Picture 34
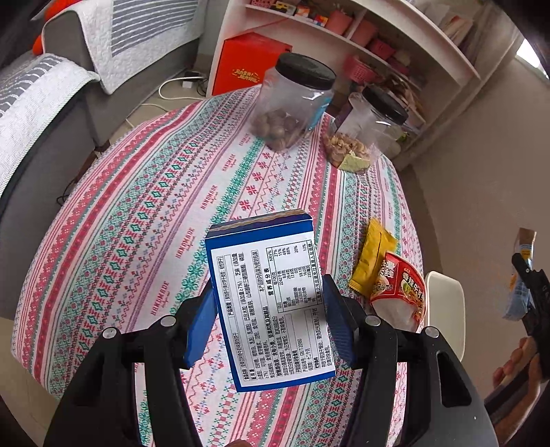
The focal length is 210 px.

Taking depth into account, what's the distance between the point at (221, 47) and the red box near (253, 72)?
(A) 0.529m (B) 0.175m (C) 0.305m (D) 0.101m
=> B
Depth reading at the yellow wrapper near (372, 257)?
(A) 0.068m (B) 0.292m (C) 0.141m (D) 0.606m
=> B
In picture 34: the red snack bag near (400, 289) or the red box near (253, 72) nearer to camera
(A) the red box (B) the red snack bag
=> B
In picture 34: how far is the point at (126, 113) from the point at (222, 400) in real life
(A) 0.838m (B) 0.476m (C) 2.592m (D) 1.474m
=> A
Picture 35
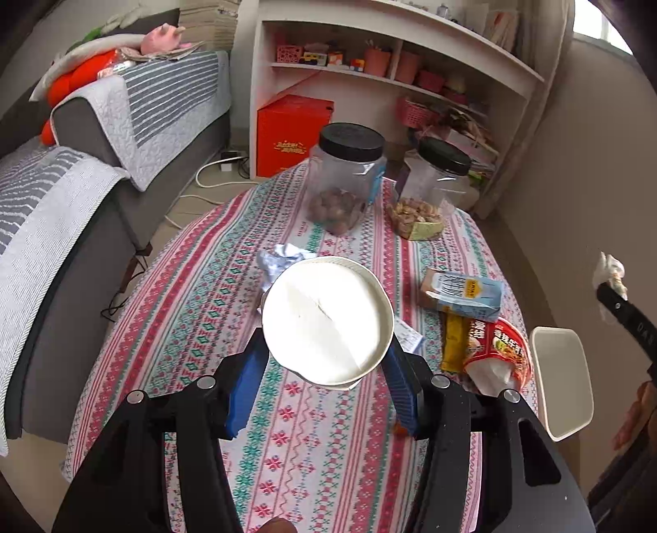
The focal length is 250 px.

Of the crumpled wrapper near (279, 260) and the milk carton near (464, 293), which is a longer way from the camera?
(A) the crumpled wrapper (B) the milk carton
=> B
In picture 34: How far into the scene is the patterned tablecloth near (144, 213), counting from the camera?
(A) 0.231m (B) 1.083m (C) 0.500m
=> A
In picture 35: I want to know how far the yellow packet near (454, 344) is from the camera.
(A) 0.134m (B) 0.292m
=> B
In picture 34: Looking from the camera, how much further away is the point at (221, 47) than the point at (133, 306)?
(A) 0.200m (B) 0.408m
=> B
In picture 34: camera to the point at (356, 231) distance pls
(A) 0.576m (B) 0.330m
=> B
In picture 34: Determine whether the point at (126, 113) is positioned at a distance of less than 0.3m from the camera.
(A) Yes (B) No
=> B
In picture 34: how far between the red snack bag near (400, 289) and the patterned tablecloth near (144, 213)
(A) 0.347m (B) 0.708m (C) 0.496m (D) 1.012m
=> A
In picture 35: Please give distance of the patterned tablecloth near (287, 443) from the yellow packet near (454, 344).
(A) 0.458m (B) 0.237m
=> B
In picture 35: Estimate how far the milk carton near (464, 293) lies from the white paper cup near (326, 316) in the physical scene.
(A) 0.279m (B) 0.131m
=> A
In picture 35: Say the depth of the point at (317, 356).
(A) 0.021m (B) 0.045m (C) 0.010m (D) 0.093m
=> D
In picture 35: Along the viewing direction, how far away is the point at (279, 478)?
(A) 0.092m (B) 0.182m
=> B
